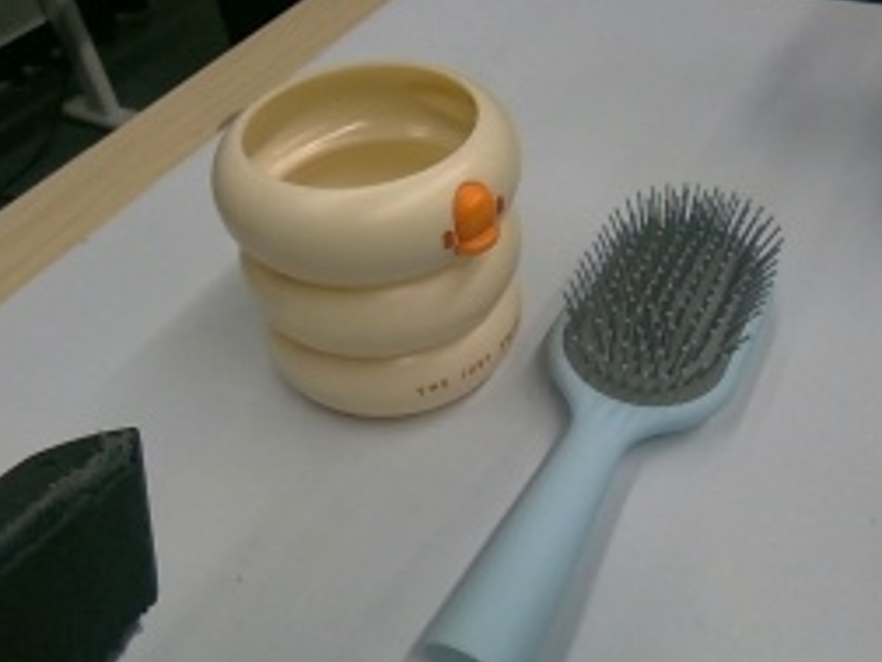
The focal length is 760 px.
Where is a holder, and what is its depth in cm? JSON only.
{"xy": [372, 232], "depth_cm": 22.7}
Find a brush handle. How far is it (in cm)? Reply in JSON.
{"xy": [537, 565], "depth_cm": 22.6}
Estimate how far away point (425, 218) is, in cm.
22.7
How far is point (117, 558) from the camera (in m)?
0.078
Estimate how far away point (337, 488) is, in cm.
27.9
